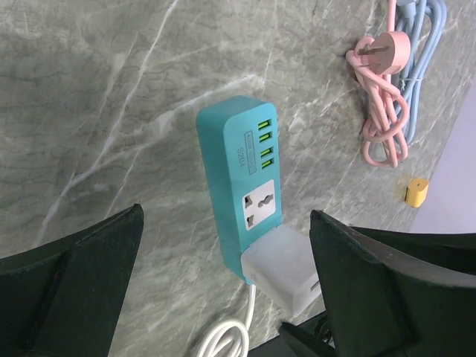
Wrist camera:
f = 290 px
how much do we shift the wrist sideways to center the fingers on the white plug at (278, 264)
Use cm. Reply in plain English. Centering the tool tip on the white plug at (278, 264) calls for a sideways translation of 3.7 cm to the right.
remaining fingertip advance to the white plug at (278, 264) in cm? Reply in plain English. Projected onto the approach axis, the distance from the fingertips to the white plug at (278, 264) comes to 1.0 cm.
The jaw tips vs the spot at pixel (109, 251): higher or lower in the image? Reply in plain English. The jaw tips are higher in the image.
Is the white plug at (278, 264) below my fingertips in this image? Yes.
